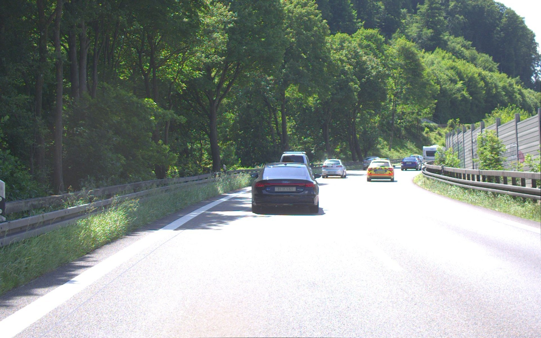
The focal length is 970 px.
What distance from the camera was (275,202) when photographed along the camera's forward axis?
25667 millimetres

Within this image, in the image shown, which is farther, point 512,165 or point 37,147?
point 512,165

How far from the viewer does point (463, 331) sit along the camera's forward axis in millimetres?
8647

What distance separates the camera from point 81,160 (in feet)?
100

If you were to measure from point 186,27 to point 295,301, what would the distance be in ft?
113

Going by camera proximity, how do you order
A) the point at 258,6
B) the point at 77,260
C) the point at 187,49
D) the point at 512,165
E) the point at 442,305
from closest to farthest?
the point at 442,305, the point at 77,260, the point at 512,165, the point at 187,49, the point at 258,6

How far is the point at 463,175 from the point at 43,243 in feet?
116

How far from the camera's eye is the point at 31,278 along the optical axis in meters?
11.5

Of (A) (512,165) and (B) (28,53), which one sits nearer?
(B) (28,53)

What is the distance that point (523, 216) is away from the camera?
85.5 ft

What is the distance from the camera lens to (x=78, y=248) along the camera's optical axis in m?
14.4

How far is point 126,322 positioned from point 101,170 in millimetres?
21957

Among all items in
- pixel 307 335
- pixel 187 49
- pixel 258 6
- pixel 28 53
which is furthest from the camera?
pixel 258 6

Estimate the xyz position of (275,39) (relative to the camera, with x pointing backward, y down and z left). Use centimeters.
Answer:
(-6035, -781, -45)

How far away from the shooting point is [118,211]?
18.5 metres

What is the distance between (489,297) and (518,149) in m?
30.1

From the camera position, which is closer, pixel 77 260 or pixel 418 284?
pixel 418 284

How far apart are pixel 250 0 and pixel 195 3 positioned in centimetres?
1825

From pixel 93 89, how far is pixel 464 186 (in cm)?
1564

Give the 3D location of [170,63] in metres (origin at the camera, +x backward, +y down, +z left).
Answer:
(-49.12, -5.18, 4.99)

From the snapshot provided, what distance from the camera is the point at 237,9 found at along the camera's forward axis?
5974 centimetres

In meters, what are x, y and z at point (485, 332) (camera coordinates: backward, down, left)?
(-8.50, 1.46, -1.91)

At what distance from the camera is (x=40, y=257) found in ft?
39.8
